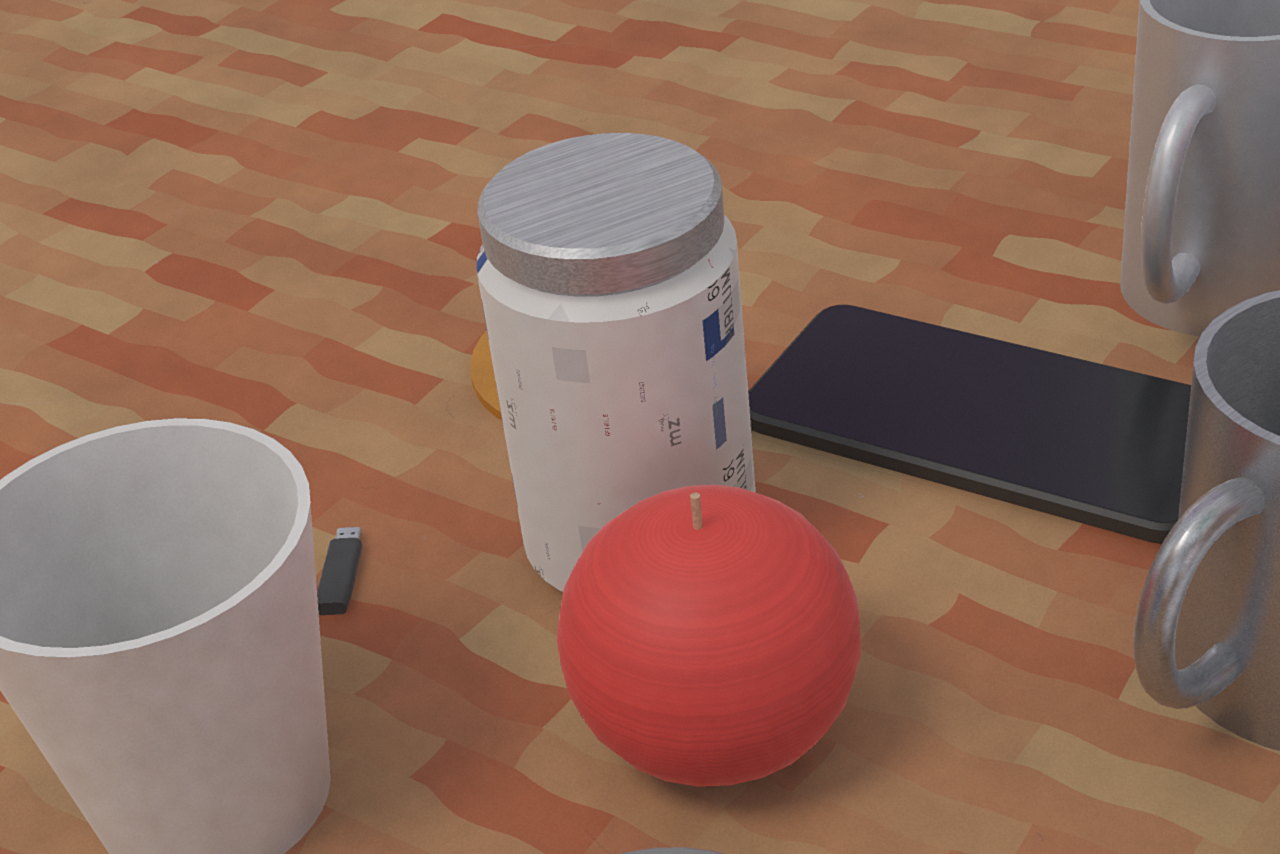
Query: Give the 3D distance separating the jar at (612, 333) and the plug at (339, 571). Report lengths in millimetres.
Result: 141 mm
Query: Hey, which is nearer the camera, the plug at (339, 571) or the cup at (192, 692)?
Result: the cup
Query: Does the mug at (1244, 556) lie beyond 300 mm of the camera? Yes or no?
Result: yes
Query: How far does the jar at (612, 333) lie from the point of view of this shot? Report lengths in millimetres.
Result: 502 mm
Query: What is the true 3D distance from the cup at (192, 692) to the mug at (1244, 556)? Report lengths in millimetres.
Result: 262 mm
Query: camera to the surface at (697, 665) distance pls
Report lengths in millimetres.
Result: 461 mm
